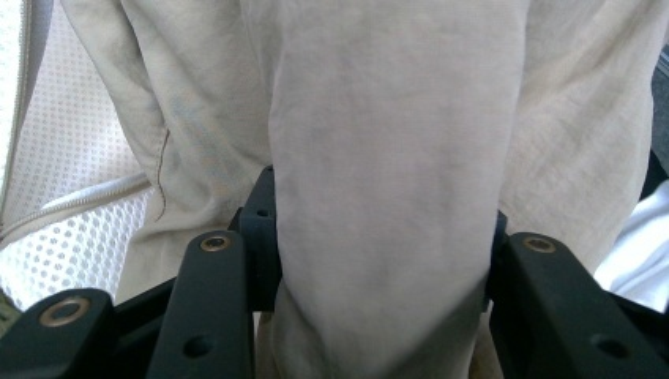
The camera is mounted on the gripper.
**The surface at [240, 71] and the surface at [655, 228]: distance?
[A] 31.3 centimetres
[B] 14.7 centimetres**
[A] 31.3 centimetres

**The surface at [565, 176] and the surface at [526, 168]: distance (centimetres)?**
1.2 centimetres

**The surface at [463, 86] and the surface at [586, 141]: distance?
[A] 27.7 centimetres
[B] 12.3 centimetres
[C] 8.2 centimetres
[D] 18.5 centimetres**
[C] 8.2 centimetres

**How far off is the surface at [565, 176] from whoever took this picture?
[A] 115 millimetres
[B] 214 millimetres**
[A] 115 millimetres

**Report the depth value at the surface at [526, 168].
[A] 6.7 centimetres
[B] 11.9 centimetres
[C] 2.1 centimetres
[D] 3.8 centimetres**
[B] 11.9 centimetres

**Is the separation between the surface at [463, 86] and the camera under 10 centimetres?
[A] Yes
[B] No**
[A] Yes

